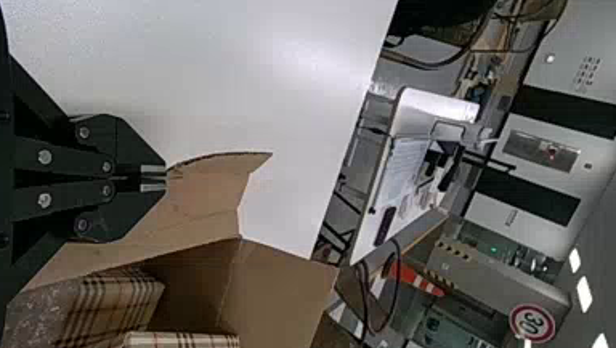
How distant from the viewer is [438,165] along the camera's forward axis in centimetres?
129.1

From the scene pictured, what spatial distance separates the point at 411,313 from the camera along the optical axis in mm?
8137

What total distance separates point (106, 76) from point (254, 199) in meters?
0.215

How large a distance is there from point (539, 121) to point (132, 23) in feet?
32.368

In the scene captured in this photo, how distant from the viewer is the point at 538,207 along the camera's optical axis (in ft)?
27.618

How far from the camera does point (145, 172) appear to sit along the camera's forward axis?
154 mm

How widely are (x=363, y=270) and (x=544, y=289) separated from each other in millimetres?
7015

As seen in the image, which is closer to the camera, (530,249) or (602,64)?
(602,64)

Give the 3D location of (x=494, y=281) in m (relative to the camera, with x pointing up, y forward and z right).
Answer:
(-2.228, 7.136, 3.864)

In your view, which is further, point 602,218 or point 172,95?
point 602,218

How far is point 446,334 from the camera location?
8.118 metres

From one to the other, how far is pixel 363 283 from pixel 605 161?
8.655 m

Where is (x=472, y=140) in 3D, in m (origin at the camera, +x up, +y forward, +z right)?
(0.127, 1.310, 0.619)

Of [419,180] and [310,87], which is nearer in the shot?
[310,87]

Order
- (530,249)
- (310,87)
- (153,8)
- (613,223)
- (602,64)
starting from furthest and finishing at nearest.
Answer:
(530,249)
(602,64)
(613,223)
(310,87)
(153,8)

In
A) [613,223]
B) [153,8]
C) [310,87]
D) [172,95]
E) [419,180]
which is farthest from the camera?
[613,223]

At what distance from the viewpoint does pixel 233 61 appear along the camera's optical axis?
0.308 m

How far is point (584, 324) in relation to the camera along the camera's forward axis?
5.255 m

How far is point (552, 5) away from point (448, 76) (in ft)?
3.664

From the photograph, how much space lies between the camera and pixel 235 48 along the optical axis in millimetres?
304

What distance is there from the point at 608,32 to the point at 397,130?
350.80 inches

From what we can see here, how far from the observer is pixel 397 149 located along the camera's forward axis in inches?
41.96

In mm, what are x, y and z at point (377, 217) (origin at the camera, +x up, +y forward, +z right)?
(-147, 1173, 235)
